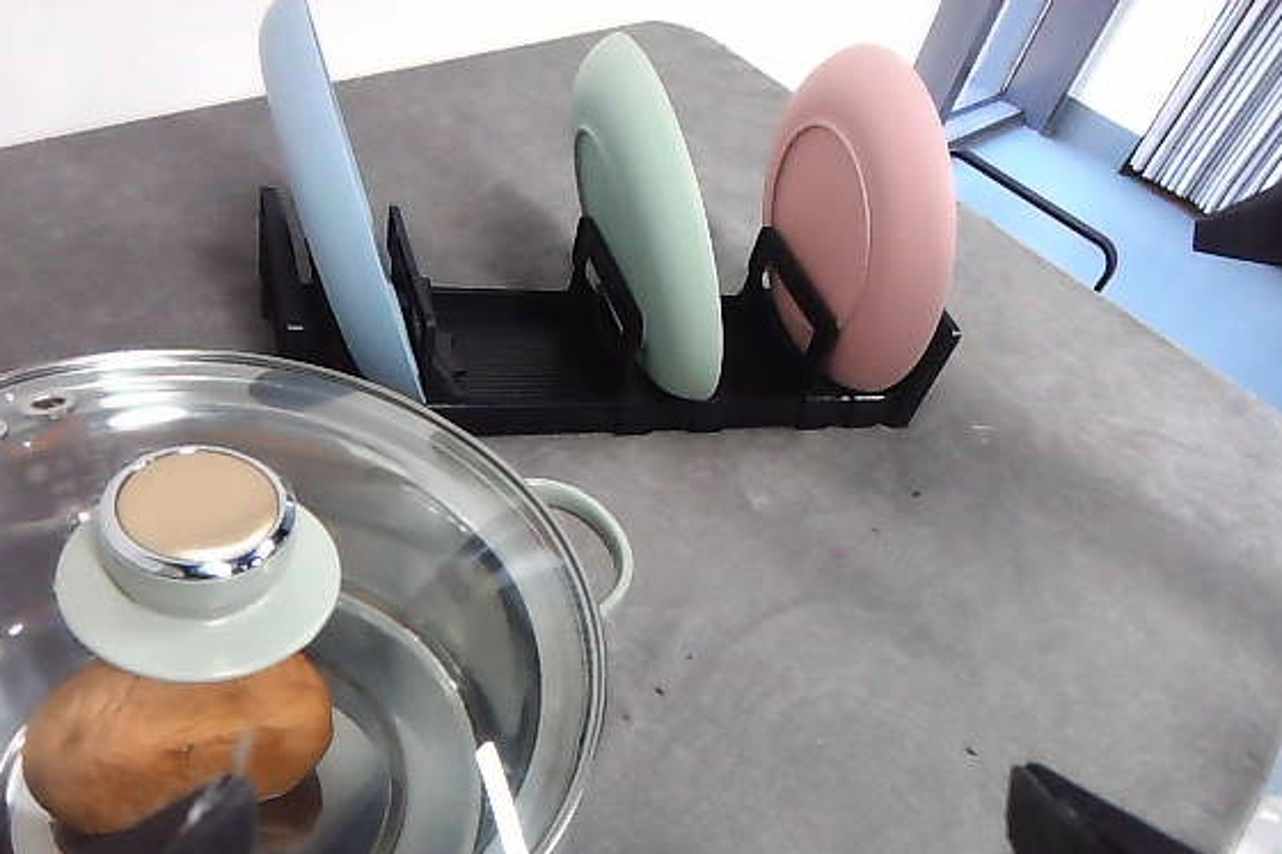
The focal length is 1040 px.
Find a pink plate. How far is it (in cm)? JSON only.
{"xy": [866, 218], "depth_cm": 57.4}
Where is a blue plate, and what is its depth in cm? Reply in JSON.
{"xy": [330, 195], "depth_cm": 42.9}
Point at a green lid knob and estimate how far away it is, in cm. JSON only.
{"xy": [200, 532], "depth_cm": 26.2}
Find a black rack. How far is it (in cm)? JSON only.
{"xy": [571, 378], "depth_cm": 63.8}
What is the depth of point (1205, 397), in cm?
84.1
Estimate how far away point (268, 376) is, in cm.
38.0
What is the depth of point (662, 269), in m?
0.531
